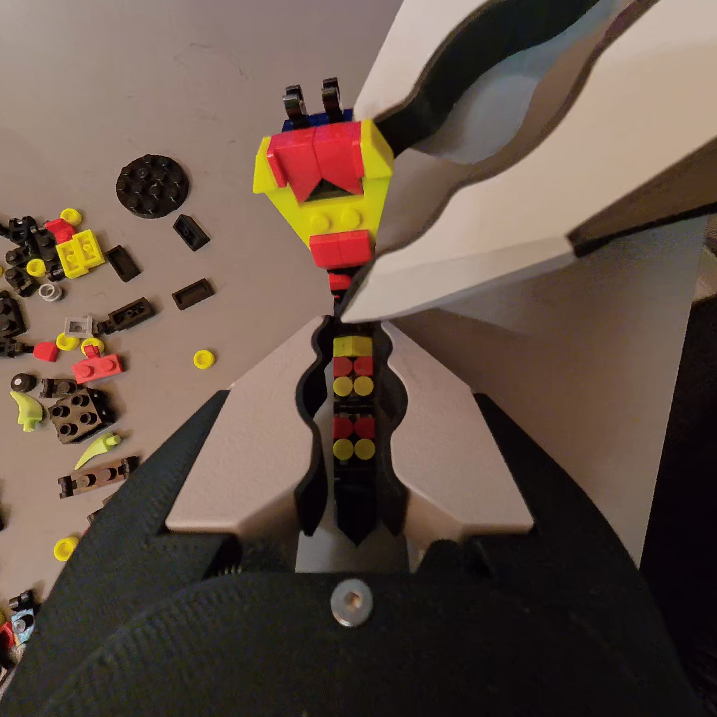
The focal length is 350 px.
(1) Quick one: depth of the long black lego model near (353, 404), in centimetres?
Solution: It's about 13.9 cm away.
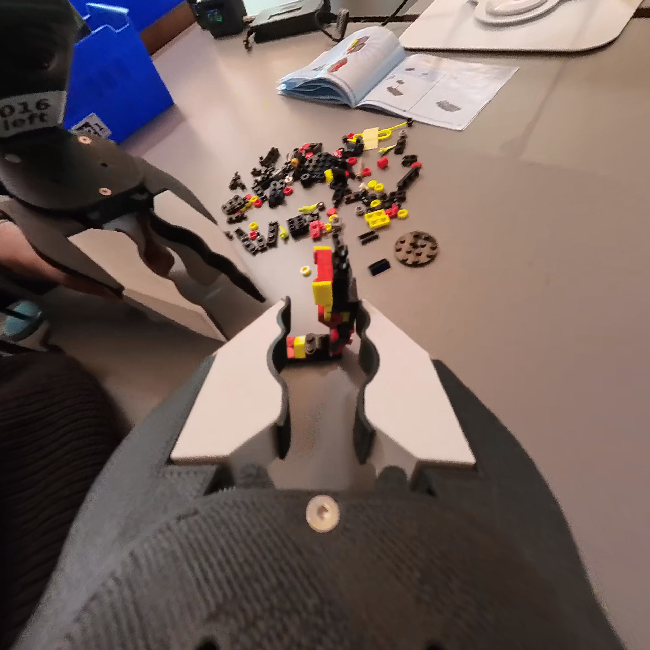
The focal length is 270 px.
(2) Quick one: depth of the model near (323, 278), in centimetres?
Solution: It's about 11.5 cm away.
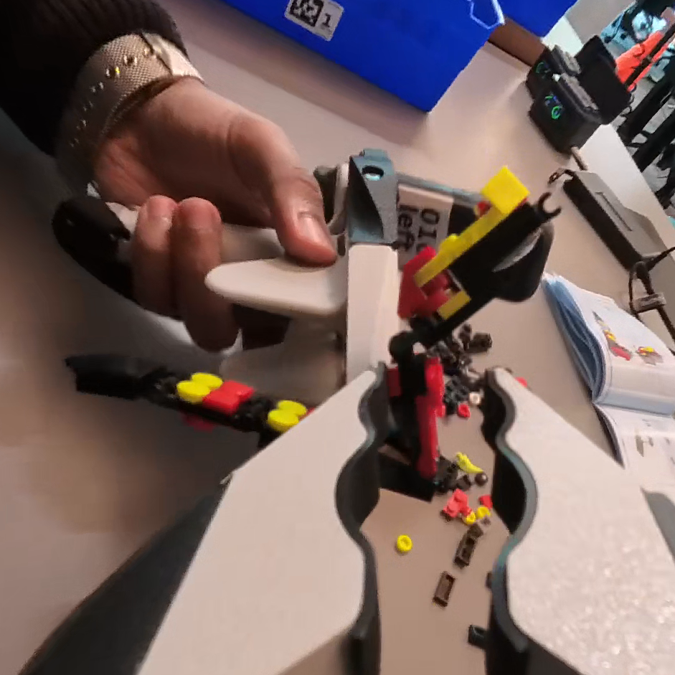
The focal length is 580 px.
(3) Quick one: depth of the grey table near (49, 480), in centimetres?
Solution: It's about 23.3 cm away.
